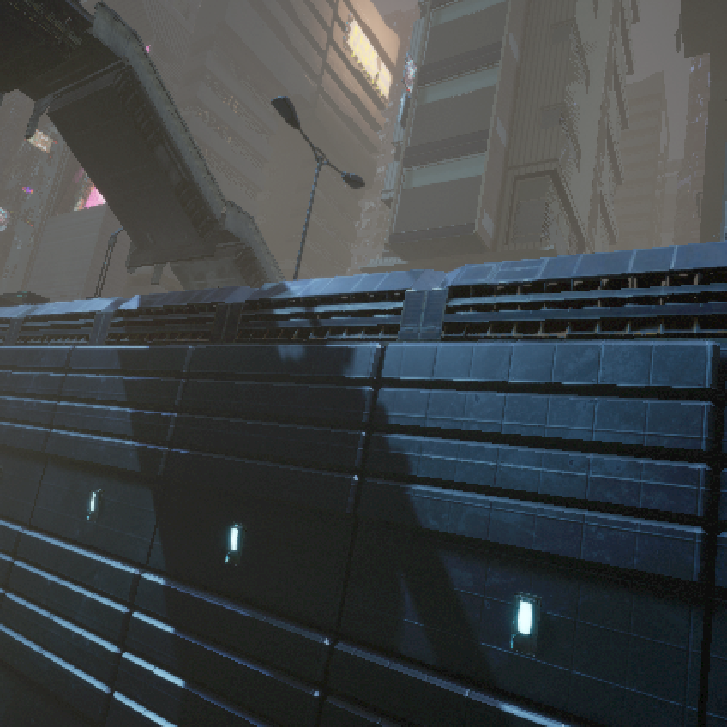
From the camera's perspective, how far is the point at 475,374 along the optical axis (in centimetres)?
1026

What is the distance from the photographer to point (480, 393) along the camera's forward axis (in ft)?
33.2

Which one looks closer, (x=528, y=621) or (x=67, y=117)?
(x=528, y=621)

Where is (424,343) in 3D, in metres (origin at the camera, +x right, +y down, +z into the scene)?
(1.23, -0.36, 11.14)

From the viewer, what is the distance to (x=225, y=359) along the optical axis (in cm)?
1403

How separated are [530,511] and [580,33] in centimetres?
3826

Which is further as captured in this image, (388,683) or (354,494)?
(354,494)

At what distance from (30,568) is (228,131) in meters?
42.8

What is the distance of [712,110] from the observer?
4053 centimetres

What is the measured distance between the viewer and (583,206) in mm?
39460

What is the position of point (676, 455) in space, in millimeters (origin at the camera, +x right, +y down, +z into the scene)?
(4752, 1421, 8304)

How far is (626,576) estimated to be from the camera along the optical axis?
8.17 m

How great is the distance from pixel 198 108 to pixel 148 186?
29873 mm

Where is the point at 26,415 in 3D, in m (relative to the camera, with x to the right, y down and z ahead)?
(-11.45, 1.83, 18.45)

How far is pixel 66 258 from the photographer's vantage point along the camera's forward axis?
144 ft

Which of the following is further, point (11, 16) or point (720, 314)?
point (11, 16)

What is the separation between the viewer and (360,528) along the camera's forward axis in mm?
10772

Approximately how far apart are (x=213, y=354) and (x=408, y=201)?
2369cm

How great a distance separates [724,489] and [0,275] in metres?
66.0

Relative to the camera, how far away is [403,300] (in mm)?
12176

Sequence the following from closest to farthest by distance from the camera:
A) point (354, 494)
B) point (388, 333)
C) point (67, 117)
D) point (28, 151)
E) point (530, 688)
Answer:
point (530, 688), point (354, 494), point (388, 333), point (67, 117), point (28, 151)

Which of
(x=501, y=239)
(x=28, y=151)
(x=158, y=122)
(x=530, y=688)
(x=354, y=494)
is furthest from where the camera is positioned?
(x=28, y=151)

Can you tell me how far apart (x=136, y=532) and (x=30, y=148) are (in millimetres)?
58926
